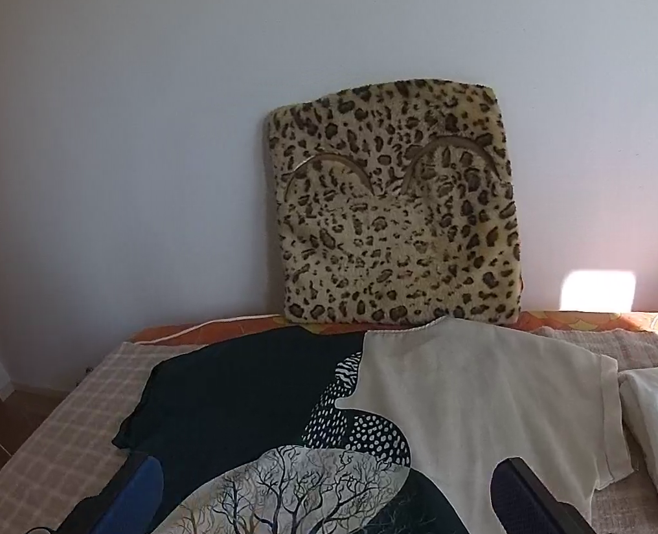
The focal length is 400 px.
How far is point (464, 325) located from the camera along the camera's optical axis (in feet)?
1.643

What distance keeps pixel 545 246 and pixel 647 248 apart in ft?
0.609

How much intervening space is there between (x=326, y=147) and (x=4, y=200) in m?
1.054

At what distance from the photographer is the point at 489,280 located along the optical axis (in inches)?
19.65

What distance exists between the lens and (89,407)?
1.795 feet

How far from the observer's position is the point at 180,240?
77.9 centimetres

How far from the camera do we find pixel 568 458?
28.6cm

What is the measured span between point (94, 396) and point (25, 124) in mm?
747

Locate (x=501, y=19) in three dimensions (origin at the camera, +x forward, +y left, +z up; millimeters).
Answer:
(442, -233, 358)

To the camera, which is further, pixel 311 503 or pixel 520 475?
pixel 311 503

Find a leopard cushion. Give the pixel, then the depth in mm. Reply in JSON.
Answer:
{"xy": [398, 208], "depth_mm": 552}

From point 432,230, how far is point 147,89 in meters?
0.570

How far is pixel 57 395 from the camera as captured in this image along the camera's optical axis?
123.1 cm

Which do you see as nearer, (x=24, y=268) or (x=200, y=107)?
(x=200, y=107)

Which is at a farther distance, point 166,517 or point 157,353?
point 157,353

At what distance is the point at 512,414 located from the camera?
1.165 feet

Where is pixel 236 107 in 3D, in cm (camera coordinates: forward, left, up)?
(62.2, 15.1, 27.1)

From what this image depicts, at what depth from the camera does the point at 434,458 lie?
329 mm
